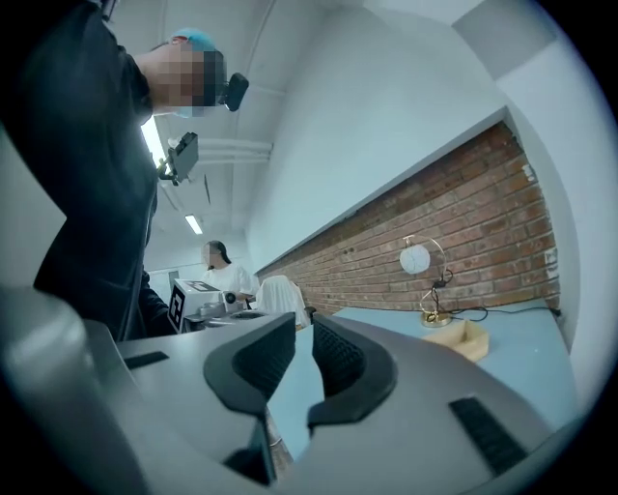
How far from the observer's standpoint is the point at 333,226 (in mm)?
1168

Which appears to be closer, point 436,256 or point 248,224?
point 436,256

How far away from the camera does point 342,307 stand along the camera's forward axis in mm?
1222

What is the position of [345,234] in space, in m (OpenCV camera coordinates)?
(0.292, -0.078, 1.074)

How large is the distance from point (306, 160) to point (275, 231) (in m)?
1.123

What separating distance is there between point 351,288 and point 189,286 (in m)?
1.086

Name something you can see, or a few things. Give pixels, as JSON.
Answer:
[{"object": "holder", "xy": [465, 338]}]

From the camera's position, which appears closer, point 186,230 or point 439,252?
point 439,252

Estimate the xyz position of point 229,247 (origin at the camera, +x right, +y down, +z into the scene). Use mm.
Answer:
(-2685, 80, 4750)

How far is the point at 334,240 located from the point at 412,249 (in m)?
0.683

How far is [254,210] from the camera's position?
9.941 feet

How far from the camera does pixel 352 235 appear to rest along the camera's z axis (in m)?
1.006

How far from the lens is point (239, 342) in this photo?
6.4 centimetres

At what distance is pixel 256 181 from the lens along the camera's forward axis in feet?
8.560

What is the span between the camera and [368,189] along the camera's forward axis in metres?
0.691

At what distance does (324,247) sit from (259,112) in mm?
1874

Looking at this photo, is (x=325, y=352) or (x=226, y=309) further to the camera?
(x=226, y=309)

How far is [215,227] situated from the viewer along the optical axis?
14.118 feet
